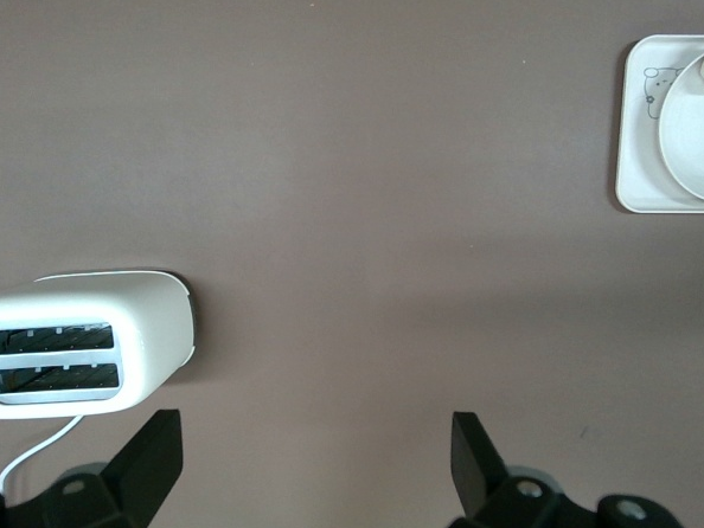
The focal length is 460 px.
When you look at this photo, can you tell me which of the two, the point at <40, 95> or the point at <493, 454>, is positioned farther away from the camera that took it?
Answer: The point at <40, 95>.
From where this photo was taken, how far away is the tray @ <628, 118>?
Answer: 59.4 centimeters.
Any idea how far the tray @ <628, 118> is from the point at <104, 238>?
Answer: 70.1 centimeters.
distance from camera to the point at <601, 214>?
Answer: 61.3 centimeters.
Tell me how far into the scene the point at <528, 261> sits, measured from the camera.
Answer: 61.9 centimeters.
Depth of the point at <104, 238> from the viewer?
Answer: 60.0 centimeters.
